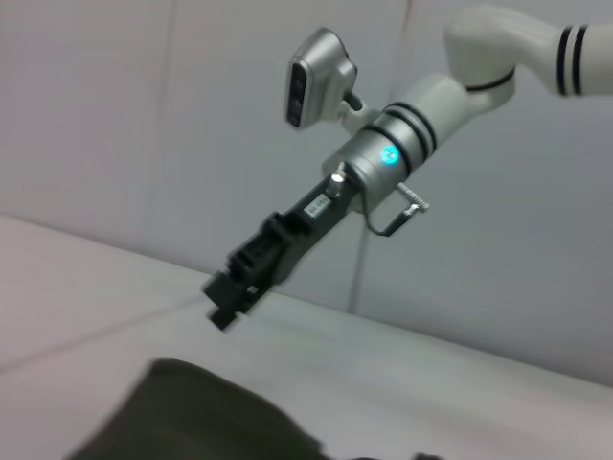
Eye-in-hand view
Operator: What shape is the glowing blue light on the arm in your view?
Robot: The glowing blue light is round.
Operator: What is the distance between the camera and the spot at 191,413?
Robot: I'd say 471 mm.
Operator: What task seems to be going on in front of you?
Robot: No clear task is visible; another robot arm is just held above a white surface with its gripper empty.
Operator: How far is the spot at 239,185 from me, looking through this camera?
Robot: Depth: 860 mm.
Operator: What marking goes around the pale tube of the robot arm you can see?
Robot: Dark rings
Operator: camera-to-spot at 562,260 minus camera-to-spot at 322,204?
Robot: By about 271 mm.
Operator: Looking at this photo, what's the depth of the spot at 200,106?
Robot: Roughly 866 mm.
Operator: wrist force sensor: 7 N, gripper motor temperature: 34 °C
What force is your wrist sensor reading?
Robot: My wrist force sensor is reading 7 N.
